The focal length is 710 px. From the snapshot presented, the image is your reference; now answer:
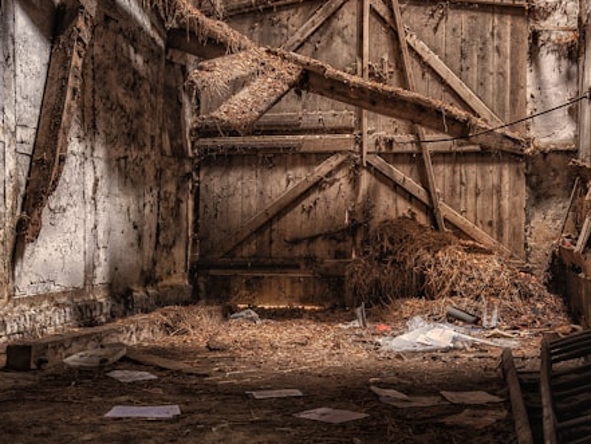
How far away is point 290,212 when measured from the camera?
33.0ft

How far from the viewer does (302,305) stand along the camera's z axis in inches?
391

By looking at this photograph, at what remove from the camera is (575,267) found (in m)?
7.32

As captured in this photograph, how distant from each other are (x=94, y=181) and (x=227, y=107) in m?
1.69

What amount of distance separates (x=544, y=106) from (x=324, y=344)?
15.8ft

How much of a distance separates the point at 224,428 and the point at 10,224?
351 cm

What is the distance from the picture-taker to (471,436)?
3.64 metres

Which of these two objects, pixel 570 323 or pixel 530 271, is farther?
pixel 530 271

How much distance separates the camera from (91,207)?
25.7 ft

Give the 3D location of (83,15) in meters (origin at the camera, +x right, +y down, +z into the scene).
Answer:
(-2.16, -2.11, 7.24)

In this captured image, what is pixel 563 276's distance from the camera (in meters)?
8.39

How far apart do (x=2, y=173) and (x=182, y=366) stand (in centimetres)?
239

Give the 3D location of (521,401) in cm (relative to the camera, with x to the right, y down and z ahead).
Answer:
(122, 95, 386)

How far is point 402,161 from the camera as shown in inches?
381

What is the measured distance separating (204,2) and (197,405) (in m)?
7.37

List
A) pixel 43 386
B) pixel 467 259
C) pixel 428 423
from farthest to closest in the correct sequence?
1. pixel 467 259
2. pixel 43 386
3. pixel 428 423

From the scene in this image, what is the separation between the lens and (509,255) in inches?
368

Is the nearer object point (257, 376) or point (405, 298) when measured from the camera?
point (257, 376)

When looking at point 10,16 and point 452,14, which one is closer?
point 10,16

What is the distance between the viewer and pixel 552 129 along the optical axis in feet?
30.9

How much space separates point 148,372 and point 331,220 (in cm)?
481

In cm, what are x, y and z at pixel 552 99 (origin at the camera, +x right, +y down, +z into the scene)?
(349, -166, 945)

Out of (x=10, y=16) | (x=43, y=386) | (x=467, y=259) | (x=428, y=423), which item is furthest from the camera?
(x=467, y=259)
